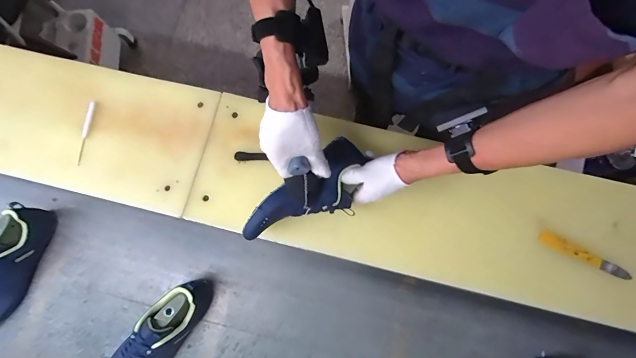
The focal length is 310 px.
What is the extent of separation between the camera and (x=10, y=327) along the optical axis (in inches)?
25.09

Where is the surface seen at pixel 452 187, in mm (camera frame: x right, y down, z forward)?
(285, 18, 669)

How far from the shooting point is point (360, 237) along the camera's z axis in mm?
653

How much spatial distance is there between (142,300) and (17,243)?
9.96 inches

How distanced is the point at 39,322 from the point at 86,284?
0.356ft

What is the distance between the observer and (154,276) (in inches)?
25.44

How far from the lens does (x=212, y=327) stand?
0.623m

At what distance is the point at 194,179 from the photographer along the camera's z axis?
617mm

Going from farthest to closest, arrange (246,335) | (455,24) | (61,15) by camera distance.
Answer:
(61,15), (246,335), (455,24)

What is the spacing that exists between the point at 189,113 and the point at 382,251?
48.7 cm

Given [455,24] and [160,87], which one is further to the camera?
[160,87]

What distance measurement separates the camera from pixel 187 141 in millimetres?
636

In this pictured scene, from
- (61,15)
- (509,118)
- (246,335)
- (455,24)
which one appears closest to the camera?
(455,24)

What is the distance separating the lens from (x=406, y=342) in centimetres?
61.7

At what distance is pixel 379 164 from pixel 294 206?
157 mm

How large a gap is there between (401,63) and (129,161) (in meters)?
0.540

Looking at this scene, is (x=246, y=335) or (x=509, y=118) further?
(x=246, y=335)

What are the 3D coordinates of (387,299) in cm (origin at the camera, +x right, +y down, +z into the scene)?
(13.8, 24.0, 63.8)

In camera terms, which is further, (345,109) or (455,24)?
(345,109)

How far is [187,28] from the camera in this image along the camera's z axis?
1524mm

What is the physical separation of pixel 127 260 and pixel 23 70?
46.1 cm

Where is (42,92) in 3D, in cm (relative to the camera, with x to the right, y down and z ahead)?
(-58.1, -18.2, 65.7)

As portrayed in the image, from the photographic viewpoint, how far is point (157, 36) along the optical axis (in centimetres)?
150.3
